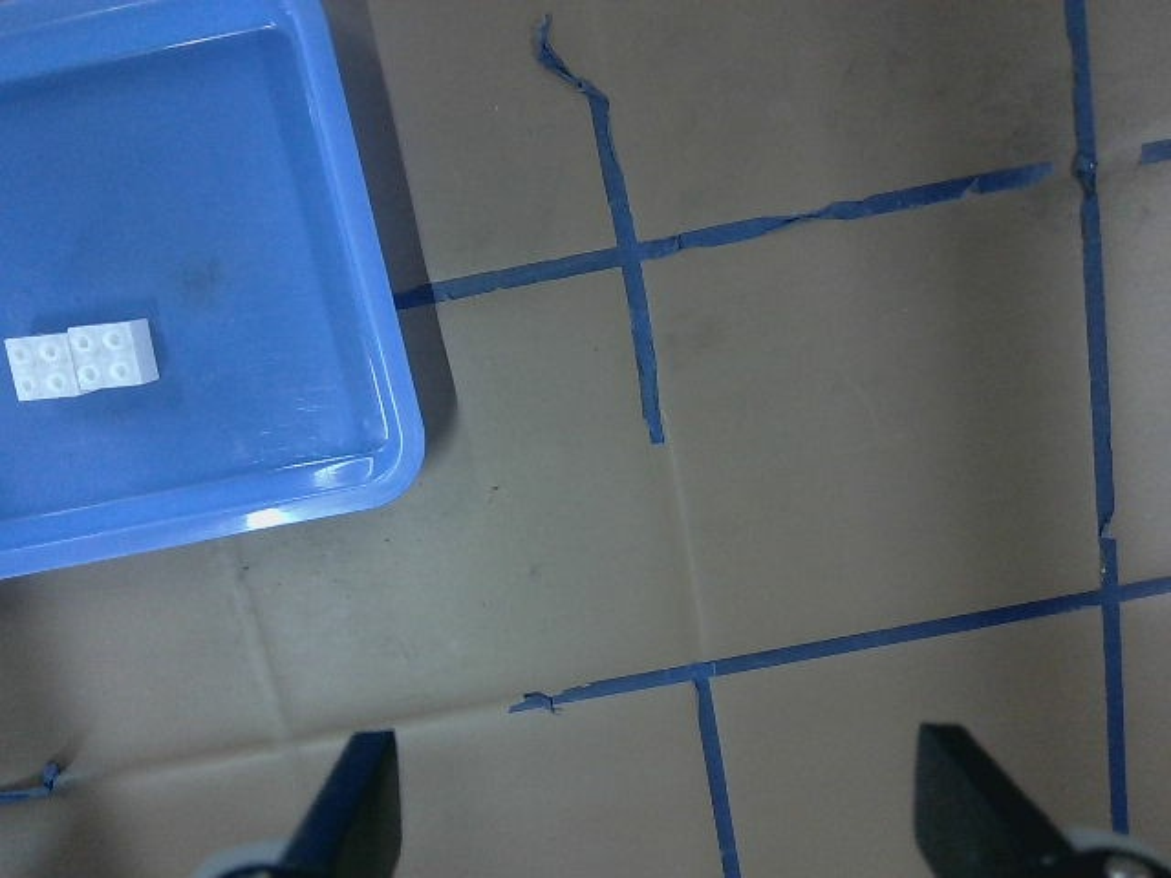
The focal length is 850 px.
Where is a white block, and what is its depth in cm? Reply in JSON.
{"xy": [39, 361], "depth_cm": 42.7}
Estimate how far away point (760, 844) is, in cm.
51.4
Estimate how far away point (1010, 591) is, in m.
0.480
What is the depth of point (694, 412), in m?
0.456
